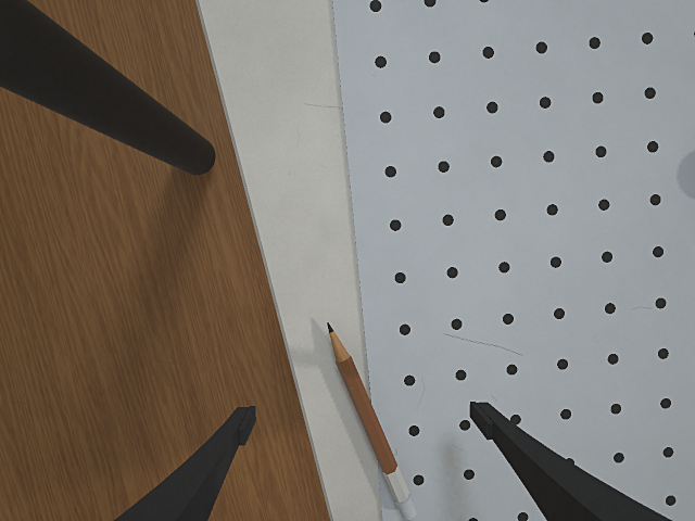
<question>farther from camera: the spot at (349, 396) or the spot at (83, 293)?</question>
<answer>the spot at (83, 293)</answer>
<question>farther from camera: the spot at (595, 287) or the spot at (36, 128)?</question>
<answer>the spot at (36, 128)</answer>
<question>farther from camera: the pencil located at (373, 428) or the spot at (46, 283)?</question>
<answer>the spot at (46, 283)</answer>
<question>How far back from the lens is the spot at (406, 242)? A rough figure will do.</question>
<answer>173 mm</answer>
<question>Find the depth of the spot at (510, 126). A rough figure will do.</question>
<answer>171 mm</answer>
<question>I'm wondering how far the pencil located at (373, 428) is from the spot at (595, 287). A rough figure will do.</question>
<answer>133 mm</answer>
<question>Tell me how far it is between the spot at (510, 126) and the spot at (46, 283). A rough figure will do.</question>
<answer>1029 mm</answer>
